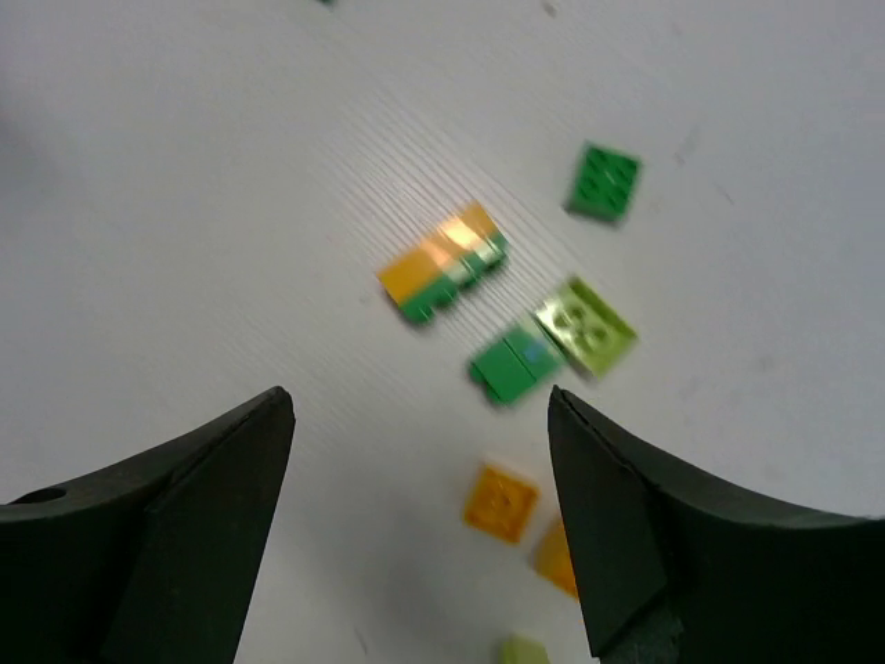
Would moving the gripper left take it toward the green brick near (x=606, y=176)?
Options: Yes | No
Answer:
No
Does the small orange brick near (x=499, y=508) fall inside a 3 inches radius around the gripper's fingertips?
Options: No | Yes
Answer:
No
Does a 10 inches forward stroke of the gripper carry the fingertips past the green brick near (x=606, y=176)?
Options: Yes | No
Answer:
Yes
To be placed on the small orange brick near (x=499, y=508), does the green brick near (x=606, y=176) have to go down or up in the frame?
Options: up | down
Answer:
down
